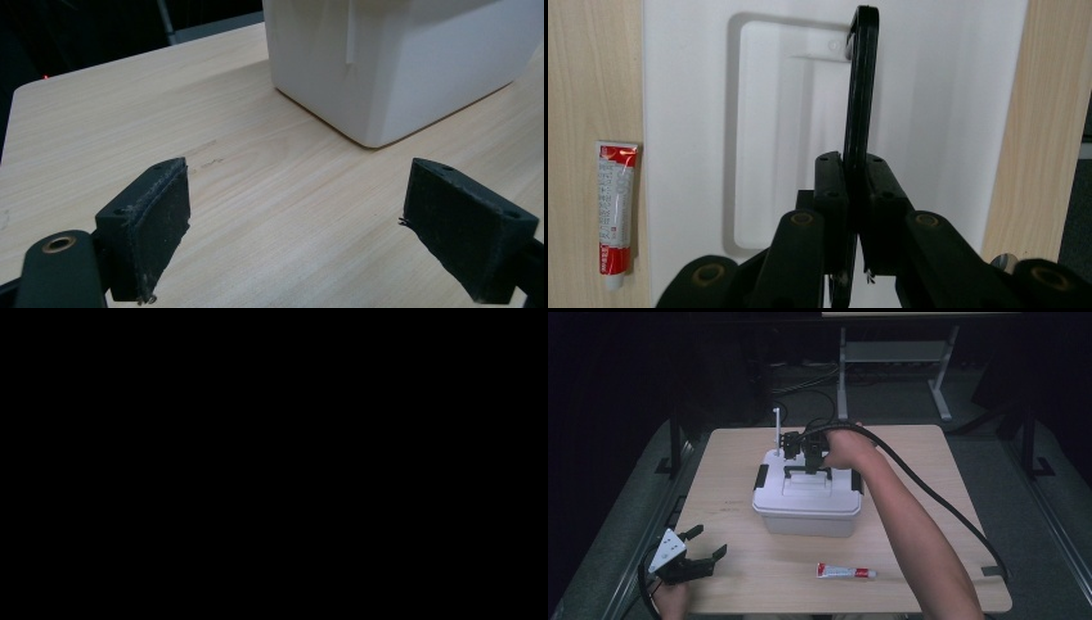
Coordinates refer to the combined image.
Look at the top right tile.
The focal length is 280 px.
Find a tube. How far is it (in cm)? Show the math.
Location: (616, 212)
Endpoints: (618, 143), (618, 287)
Apparent span = 287 - 143 = 144 px
Actual span ≈ 13.4 cm
Distance = focal length × actual span / apparent span = 280 × 13.4 / 144 = 26.1 cm
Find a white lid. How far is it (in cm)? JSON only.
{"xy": [945, 96], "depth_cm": 29.5}
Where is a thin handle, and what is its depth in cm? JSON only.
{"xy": [860, 96], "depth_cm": 9.0}
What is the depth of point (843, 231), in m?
0.076
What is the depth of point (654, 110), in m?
0.247
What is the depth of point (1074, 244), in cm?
123.1
